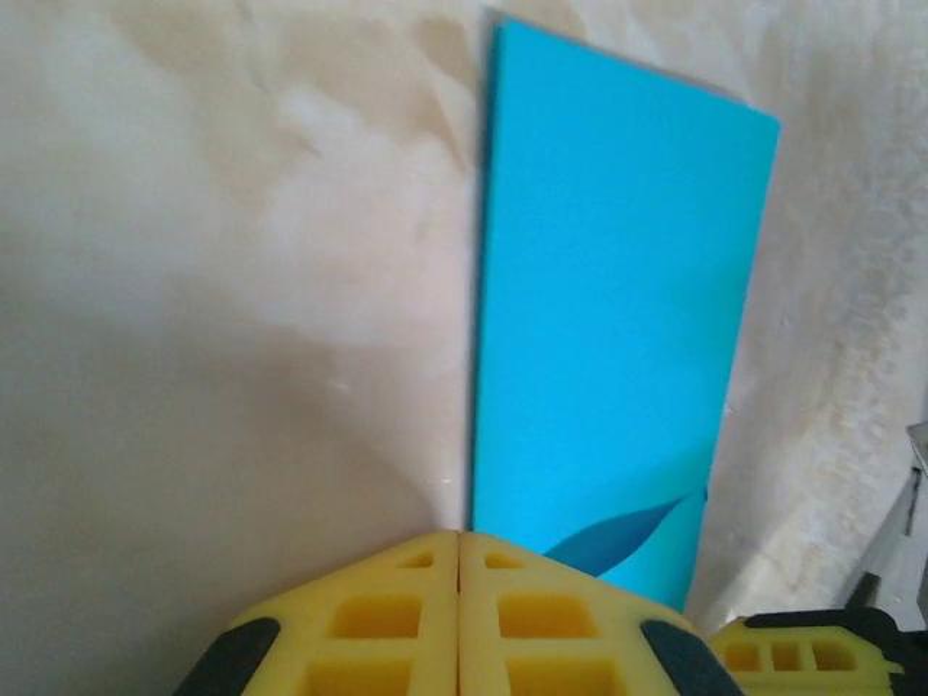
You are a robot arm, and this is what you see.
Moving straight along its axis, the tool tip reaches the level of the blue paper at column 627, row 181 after 46 millimeters.
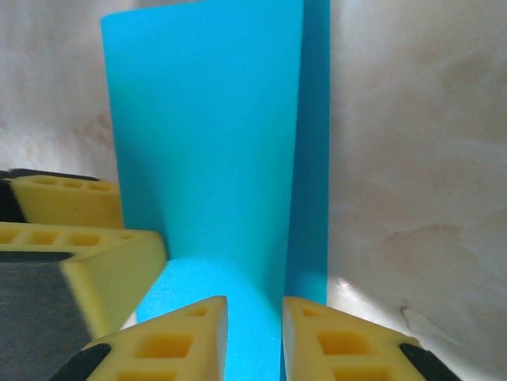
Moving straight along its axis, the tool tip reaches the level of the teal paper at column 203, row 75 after 37 millimeters.
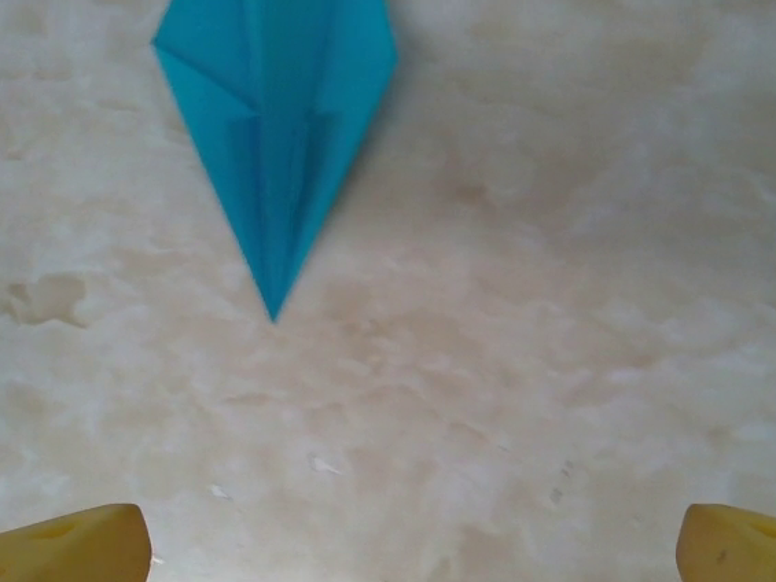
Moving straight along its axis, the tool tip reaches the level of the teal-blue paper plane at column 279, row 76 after 213 millimeters.
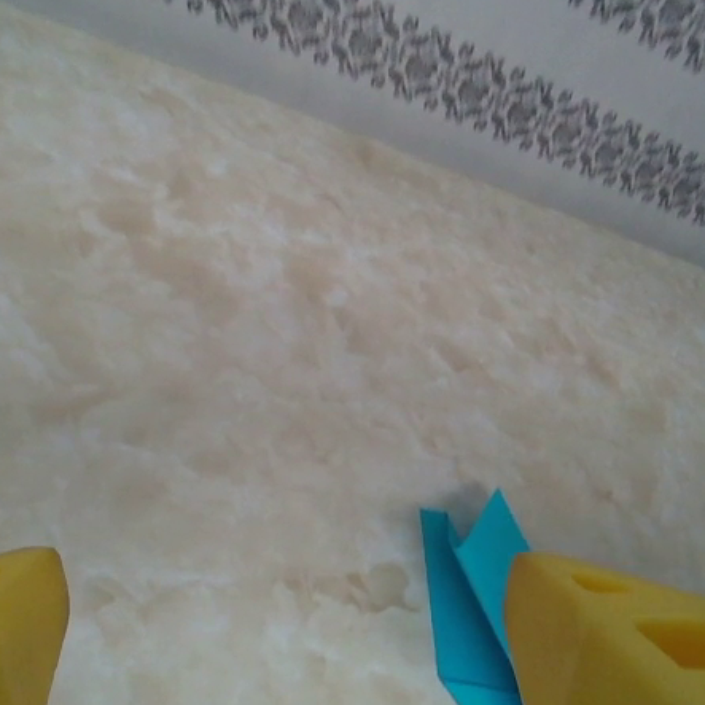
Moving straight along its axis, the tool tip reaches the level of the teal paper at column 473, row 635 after 170 millimeters.
